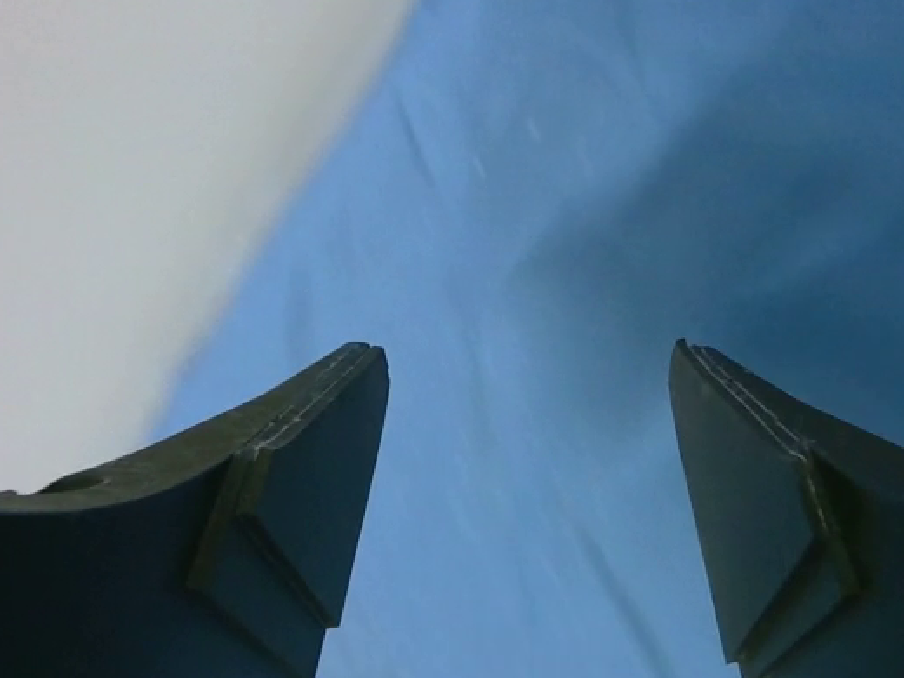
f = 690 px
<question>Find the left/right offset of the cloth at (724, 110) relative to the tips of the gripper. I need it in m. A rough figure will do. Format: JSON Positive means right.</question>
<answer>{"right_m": 0.05}</answer>
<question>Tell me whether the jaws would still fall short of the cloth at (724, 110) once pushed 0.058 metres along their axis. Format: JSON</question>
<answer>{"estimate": false}</answer>
